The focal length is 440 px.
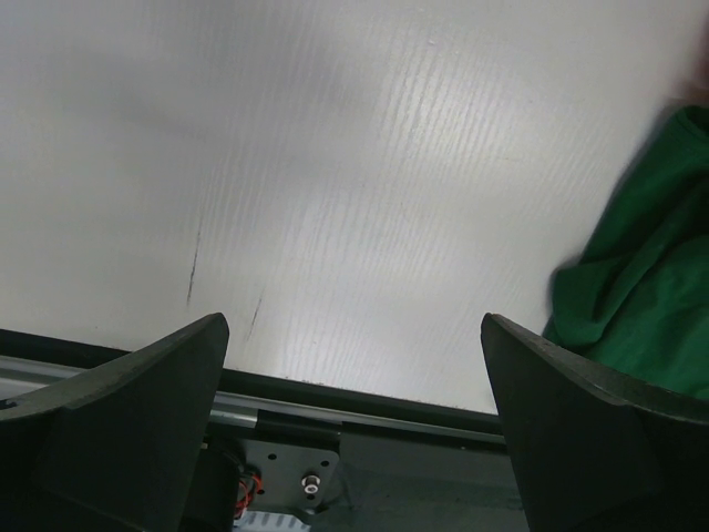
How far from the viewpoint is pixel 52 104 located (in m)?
0.204

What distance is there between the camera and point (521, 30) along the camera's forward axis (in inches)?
8.13

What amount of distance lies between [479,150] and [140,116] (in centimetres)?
17.3

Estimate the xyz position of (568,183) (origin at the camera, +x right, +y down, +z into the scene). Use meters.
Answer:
(0.126, -0.056, 0.247)

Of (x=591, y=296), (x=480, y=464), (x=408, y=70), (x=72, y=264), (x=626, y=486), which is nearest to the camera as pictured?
(x=626, y=486)

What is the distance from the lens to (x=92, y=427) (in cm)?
7.7

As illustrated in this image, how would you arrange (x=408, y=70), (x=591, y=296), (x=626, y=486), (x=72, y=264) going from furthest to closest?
1. (x=591, y=296)
2. (x=72, y=264)
3. (x=408, y=70)
4. (x=626, y=486)

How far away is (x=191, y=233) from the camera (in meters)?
0.241

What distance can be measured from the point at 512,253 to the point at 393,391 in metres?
0.127

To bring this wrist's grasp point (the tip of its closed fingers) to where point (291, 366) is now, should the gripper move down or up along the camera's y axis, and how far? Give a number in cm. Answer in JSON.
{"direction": "down", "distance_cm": 4.0}

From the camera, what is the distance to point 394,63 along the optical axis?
0.209 metres

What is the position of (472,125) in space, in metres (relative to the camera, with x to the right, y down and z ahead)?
(0.064, -0.081, 0.227)

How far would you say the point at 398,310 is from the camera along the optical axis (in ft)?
0.914

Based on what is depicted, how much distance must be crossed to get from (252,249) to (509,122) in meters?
0.157

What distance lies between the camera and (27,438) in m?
0.062

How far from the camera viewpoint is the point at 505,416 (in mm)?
127

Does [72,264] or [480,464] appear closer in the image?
[72,264]

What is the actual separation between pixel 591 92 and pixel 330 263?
0.551 feet

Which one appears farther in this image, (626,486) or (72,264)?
(72,264)

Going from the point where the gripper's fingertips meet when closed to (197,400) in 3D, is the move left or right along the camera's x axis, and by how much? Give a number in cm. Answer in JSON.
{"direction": "left", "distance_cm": 4.2}

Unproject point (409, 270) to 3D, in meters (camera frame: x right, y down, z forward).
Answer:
(0.036, -0.005, 0.266)

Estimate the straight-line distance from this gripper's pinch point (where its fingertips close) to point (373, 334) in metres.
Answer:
0.138

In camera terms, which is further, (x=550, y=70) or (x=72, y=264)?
(x=72, y=264)

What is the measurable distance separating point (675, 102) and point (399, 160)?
0.505 feet

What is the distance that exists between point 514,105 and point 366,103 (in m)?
0.078

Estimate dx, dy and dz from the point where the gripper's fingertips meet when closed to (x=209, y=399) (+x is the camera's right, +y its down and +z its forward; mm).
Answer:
(-42, 20, -14)

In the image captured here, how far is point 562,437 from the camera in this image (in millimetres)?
92
